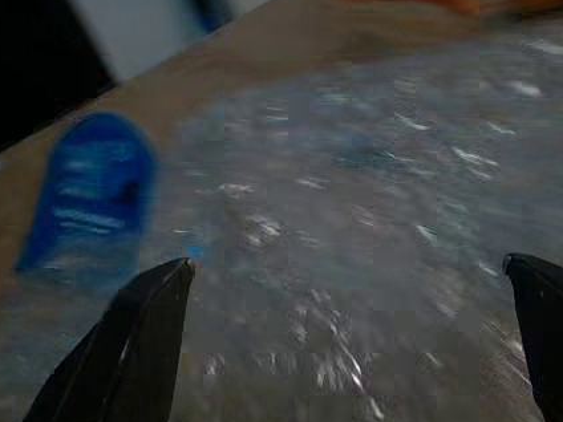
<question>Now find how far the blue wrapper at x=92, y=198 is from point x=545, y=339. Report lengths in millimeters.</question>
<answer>221</answer>
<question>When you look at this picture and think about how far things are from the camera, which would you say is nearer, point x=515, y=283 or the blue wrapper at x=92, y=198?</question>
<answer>point x=515, y=283</answer>
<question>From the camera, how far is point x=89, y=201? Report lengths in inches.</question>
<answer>10.4</answer>
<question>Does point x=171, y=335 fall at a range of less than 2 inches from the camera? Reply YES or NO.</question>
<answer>NO</answer>
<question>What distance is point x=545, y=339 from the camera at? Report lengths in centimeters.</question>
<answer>9.0</answer>
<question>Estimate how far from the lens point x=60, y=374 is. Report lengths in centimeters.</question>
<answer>7.7</answer>
